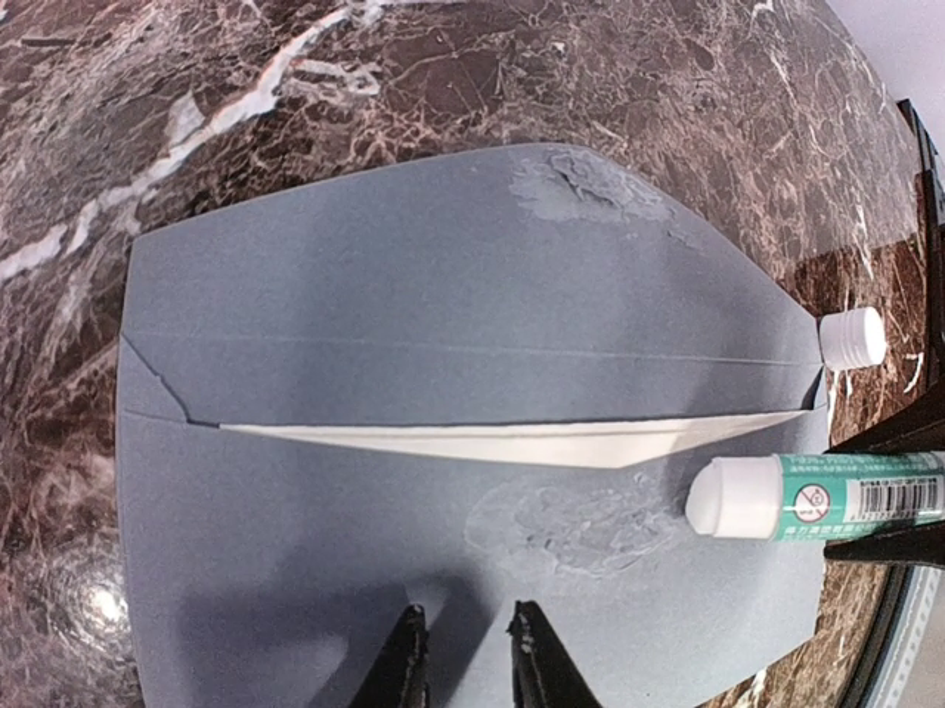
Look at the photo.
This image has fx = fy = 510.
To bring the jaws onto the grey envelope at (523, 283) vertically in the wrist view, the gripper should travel 5.5 cm up.
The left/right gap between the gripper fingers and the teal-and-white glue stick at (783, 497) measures 7.6 cm to the right.
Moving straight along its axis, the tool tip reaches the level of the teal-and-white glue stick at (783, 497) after 1.8 cm.
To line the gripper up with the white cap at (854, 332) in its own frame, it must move 3.3 cm up.
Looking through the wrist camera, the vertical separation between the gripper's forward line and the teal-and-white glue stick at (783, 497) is 1.4 cm up.
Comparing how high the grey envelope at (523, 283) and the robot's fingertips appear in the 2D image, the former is higher.
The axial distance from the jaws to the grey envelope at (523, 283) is 4.9 cm.
